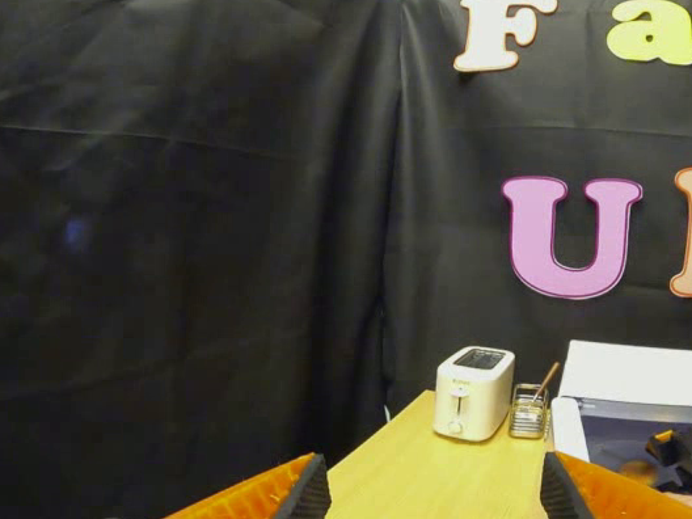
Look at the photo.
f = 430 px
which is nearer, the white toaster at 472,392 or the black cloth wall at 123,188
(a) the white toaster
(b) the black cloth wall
b
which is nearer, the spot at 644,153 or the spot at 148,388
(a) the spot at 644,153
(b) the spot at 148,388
b
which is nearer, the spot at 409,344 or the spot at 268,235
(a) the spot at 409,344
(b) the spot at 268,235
b
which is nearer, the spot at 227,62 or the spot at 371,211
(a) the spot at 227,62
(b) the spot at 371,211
a
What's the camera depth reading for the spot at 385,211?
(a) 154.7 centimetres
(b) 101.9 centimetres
b
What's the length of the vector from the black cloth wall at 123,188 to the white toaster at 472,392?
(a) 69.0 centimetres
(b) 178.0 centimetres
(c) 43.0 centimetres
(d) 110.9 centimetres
a
